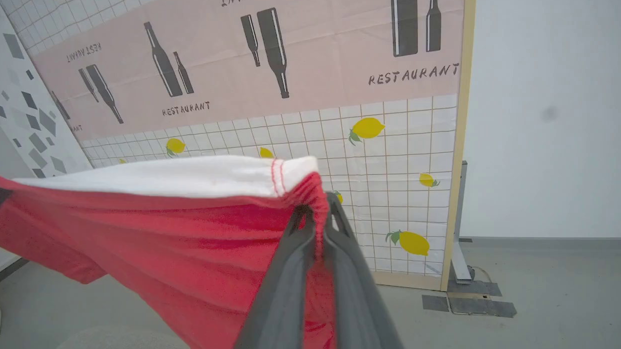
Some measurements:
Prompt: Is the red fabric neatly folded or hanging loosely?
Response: Hanging loosely

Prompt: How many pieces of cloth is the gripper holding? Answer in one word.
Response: One

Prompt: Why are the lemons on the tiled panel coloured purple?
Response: They're yellow, not purple.

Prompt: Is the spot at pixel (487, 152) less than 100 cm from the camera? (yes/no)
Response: yes

